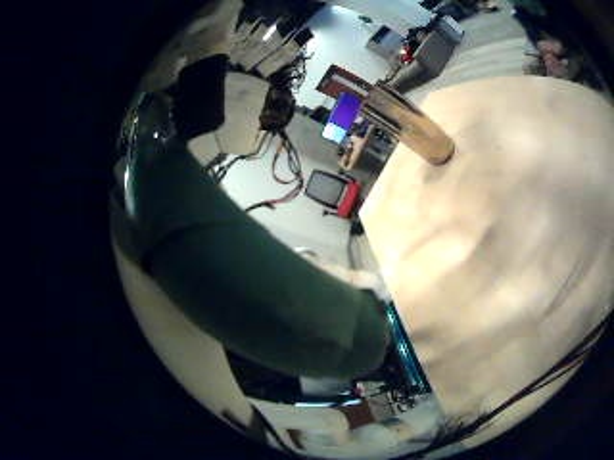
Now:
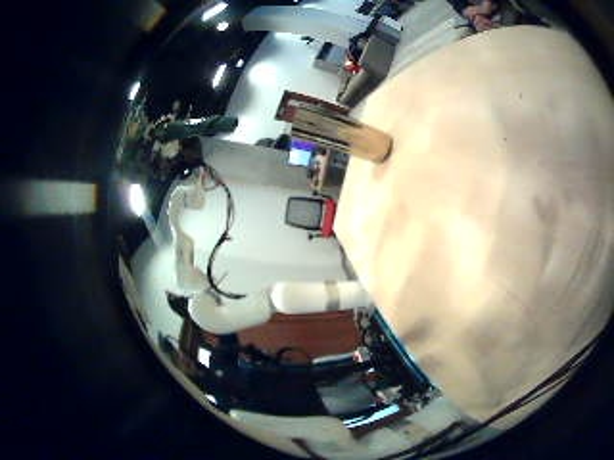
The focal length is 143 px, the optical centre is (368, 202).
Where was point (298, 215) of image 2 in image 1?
[319, 189]
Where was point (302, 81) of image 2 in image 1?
[349, 58]
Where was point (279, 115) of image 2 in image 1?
[320, 87]
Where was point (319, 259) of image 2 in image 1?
[326, 237]
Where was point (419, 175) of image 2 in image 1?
[476, 190]
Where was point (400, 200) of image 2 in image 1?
[449, 208]
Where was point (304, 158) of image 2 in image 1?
[338, 134]
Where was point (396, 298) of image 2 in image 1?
[419, 299]
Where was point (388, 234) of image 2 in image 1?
[427, 237]
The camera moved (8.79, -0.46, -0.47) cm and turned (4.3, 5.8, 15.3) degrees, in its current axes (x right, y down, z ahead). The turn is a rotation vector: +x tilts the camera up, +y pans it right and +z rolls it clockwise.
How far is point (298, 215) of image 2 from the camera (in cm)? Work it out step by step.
In image 1: (319, 189)
Lens distortion: small
Corrected for the turn = (319, 189) rotated by (-4.3, -5.8, -15.3) degrees = (302, 215)
Shift in x = 302 - 298 = 4 px, too small to triangulate
Depth by eye: about 191.9 cm
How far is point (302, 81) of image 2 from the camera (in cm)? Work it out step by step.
In image 1: (349, 58)
Lens distortion: too large to triangulate
Depth by eye: about 303.2 cm
